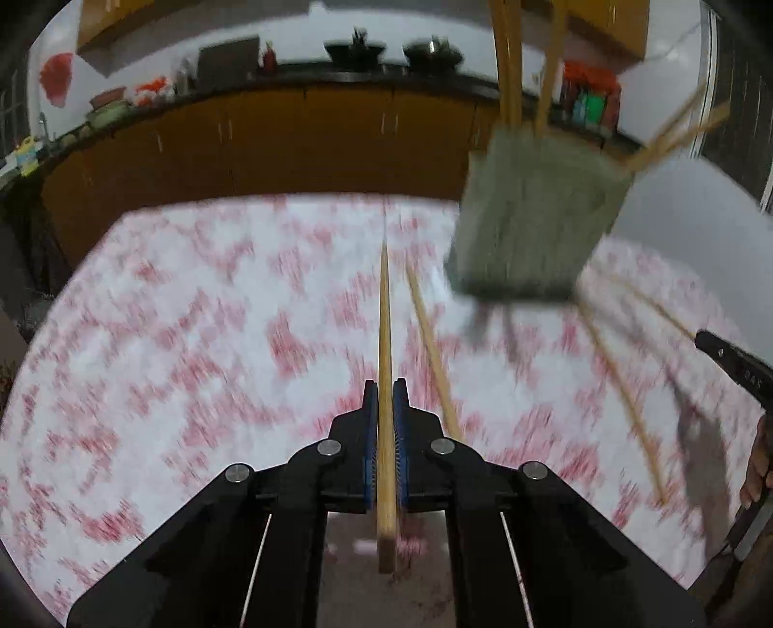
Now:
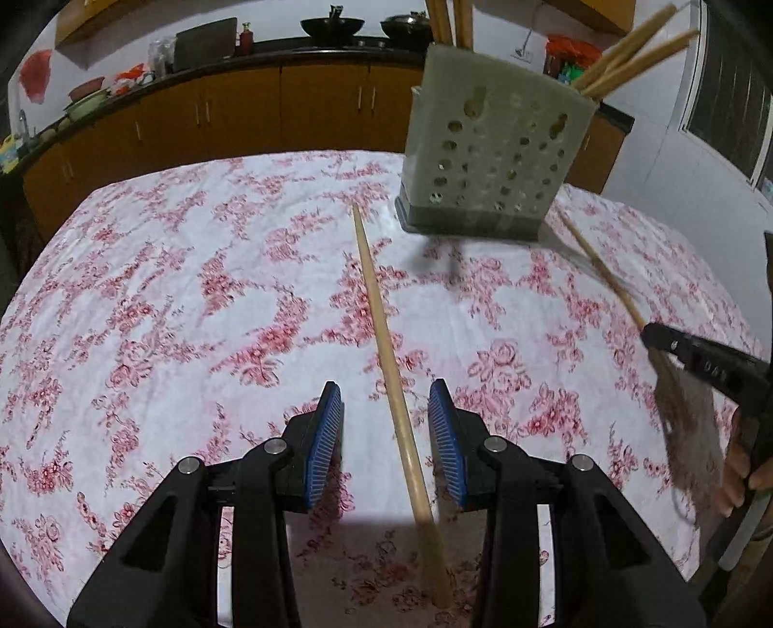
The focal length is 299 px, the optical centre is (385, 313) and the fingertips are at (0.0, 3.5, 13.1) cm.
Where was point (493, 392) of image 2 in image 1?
[532, 448]
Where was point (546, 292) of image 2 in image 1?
[575, 353]
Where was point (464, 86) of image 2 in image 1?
[522, 172]
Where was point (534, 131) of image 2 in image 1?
[576, 208]
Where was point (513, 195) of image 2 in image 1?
[553, 263]
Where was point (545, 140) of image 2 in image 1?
[585, 216]
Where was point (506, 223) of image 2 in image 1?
[544, 286]
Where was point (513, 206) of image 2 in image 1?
[551, 272]
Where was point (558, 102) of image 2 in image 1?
[599, 183]
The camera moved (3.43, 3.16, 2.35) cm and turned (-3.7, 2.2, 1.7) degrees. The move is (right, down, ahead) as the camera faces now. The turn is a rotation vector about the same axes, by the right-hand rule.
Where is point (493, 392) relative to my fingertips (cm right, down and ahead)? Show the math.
In image 1: (532, 448)
Lens distortion: too large to triangulate
Depth ≈ 14.5 cm
Right of the camera ≈ 5.6 cm
Down from the camera ≈ 4.1 cm
From the fingertips = (right, down, depth) - fingertips = (5.6, 4.1, 14.5) - (0.0, 3.5, 13.1) = (5.6, 0.6, 1.4) cm
Between the fingers? no
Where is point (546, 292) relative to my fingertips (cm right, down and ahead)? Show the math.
In image 1: (575, 353)
Lens distortion: too large to triangulate
Depth ≈ 20.1 cm
Right of the camera ≈ 12.1 cm
Down from the camera ≈ -1.6 cm
From the fingertips = (right, down, depth) - fingertips = (12.1, -1.6, 20.1) - (0.0, 3.5, 13.1) = (12.1, -5.1, 7.0) cm
Between the fingers? no
